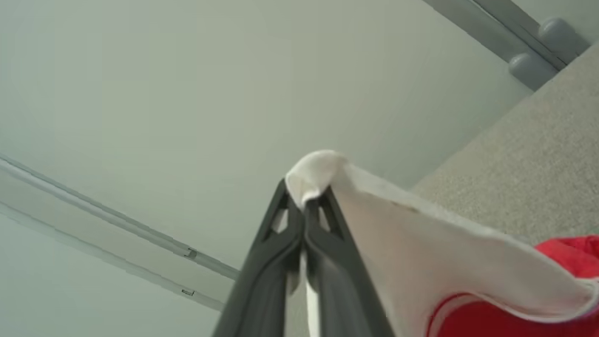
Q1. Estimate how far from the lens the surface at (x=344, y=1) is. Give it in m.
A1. approx. 0.531 m

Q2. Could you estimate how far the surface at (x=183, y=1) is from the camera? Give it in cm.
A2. approx. 57.1 cm

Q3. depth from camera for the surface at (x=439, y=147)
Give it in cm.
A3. approx. 65.3 cm

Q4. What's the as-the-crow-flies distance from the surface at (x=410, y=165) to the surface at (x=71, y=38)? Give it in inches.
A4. approx. 26.2 in

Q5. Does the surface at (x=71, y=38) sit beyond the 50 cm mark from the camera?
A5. yes

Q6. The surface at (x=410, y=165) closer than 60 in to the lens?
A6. yes

